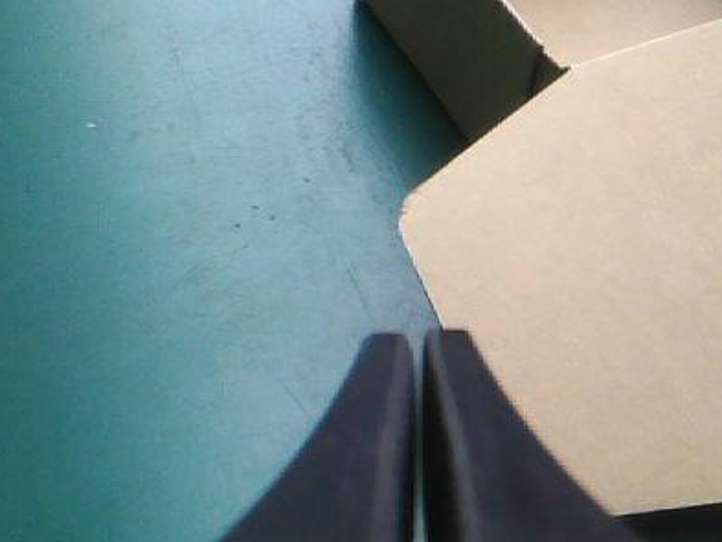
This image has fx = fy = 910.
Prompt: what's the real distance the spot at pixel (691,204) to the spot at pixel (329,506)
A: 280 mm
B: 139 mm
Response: A

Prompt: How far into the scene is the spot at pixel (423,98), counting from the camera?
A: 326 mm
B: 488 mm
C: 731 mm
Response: B

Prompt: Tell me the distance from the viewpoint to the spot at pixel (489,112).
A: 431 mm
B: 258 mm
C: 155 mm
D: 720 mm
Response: A

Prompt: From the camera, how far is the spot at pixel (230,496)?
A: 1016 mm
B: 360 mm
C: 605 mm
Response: B

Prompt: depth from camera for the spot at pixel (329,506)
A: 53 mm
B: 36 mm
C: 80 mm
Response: C

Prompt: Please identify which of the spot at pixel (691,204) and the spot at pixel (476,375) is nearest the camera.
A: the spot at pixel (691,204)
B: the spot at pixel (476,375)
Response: B

